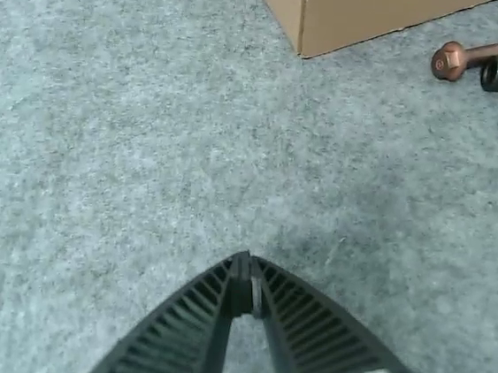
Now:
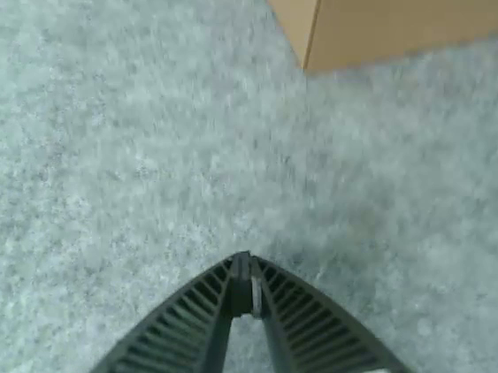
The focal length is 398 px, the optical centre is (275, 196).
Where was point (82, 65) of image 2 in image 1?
[75, 71]
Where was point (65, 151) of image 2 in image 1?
[63, 158]
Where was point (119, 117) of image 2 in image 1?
[115, 119]
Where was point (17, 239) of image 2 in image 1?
[23, 249]
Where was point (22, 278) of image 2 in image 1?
[30, 287]
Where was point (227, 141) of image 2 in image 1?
[225, 133]
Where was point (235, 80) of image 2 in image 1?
[229, 71]
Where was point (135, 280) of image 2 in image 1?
[142, 280]
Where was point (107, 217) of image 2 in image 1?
[110, 220]
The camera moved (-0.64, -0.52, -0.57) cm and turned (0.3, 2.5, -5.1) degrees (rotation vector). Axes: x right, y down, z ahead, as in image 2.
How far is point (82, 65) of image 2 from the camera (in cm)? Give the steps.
Same point in image 1: (75, 71)
Lens distortion: small
Corrected for the turn = (75, 71) rotated by (-0.3, -2.5, 5.1) degrees = (65, 52)
Shift in x = 65 - 82 = -17 px
Pixels from centre = 65 - 275 = -210 px
Depth = (focal length × move right - pixels from centre × move ahead) / shift = (398 × (-0.64) - (-210) × (-0.57)) / (-17) = (-254.72 - 119.7) / (-17) = -374.42 / (-17) = 22.0 cm
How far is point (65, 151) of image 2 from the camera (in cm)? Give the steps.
Same point in image 1: (63, 158)
Lens distortion: small
Corrected for the turn = (63, 158) rotated by (-0.3, -2.5, 5.1) degrees = (45, 139)
Shift in x = 45 - 65 = -20 px
Pixels from centre = 45 - 275 = -230 px
Depth = (focal length × move right - pixels from centre × move ahead) / shift = (398 × (-0.64) - (-230) × (-0.57)) / (-20) = (-254.72 - 131.1) / (-20) = -385.82 / (-20) = 19.3 cm
